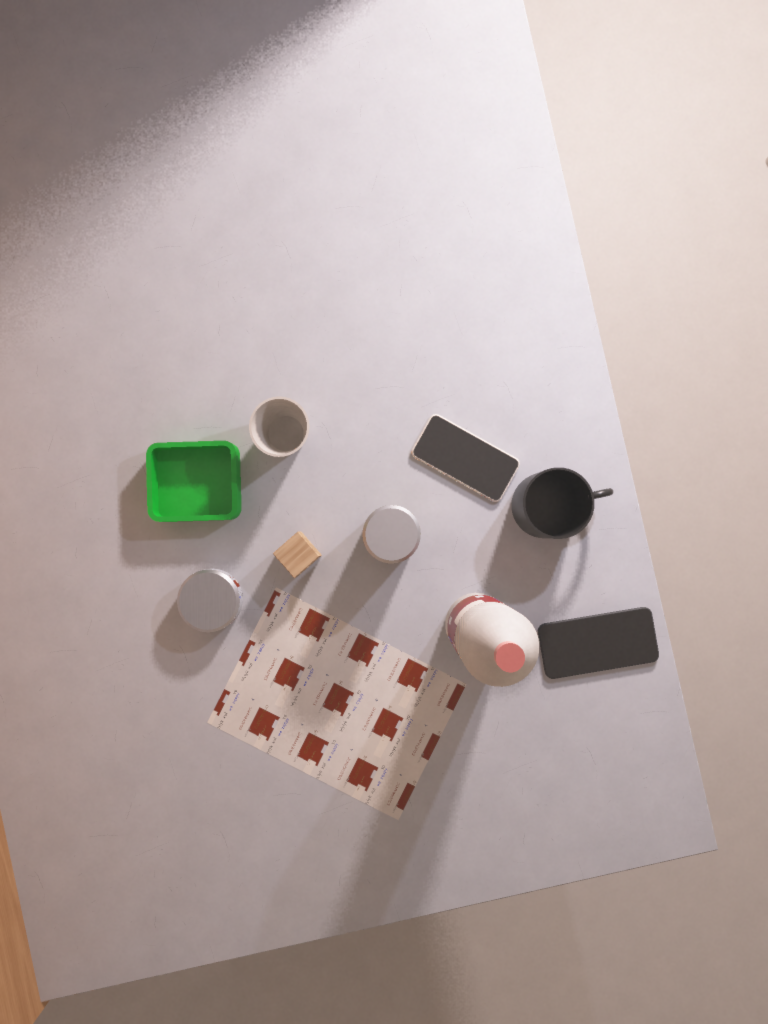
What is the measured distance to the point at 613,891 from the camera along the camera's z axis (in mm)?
1797

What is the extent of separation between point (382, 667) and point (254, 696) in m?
0.182

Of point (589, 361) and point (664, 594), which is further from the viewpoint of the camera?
point (664, 594)

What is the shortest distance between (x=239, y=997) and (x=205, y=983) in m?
0.078

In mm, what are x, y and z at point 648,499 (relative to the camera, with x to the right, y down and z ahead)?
(569, -27, 1817)

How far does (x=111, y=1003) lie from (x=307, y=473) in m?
1.340

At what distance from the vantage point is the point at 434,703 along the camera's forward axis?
3.845ft

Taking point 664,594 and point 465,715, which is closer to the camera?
point 465,715

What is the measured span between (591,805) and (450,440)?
0.541 metres

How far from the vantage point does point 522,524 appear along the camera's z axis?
3.730 feet

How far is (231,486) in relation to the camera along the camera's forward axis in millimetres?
1176

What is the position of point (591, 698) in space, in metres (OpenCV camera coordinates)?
(0.288, 0.259, 1.172)

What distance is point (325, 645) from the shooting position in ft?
3.851

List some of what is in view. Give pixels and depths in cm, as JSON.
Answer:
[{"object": "tray", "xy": [193, 481], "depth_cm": 117.6}, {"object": "can", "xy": [209, 600], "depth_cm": 114.0}]

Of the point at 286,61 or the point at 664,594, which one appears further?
the point at 664,594

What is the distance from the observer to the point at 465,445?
3.846 feet

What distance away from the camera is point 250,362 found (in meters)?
1.183

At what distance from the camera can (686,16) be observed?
1.841 metres
